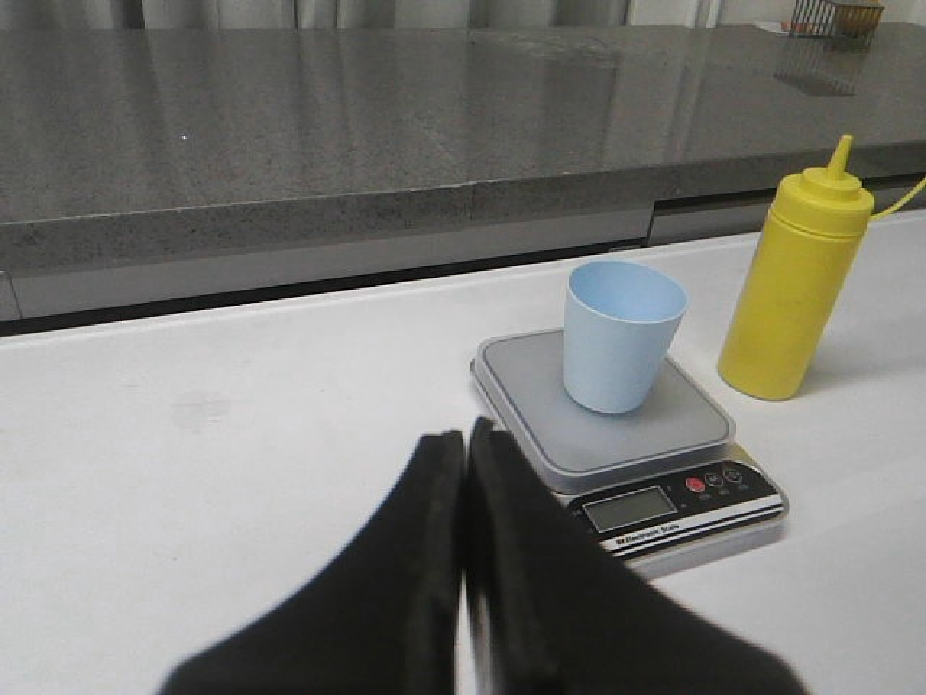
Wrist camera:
**With fingers that open to 100 mm, is the cup narrow enough for the gripper to close around it?**
Yes.

**Looking at this image, is the scale located at <657, 481> placed to the right or the left of the bottle?**
Left.

**can you tell me if the cup is down or up from the scale located at <657, 481> in the picture?**
Up.

**in this photo, which way does the cup have to slide to end up at the bottle: right or left?**
Right.

